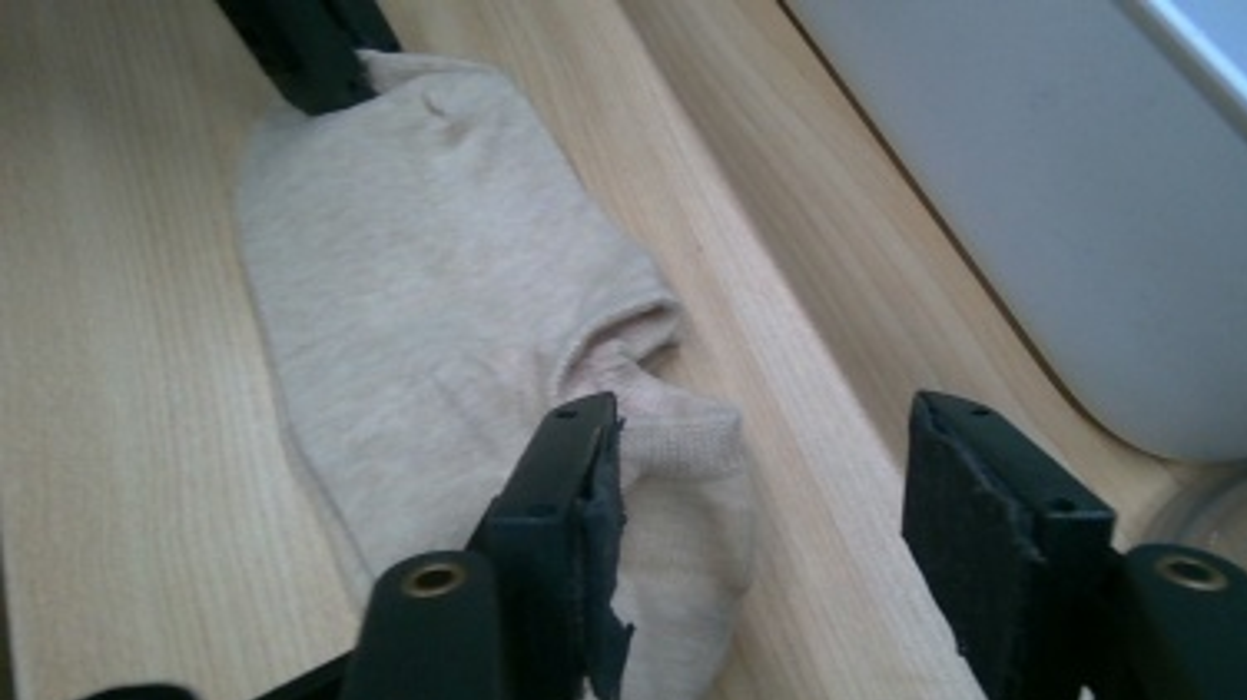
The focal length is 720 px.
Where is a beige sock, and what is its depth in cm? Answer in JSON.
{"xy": [462, 300], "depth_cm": 17.3}
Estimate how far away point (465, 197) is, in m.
0.184
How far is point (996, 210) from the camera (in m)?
0.160
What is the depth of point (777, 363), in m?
0.170
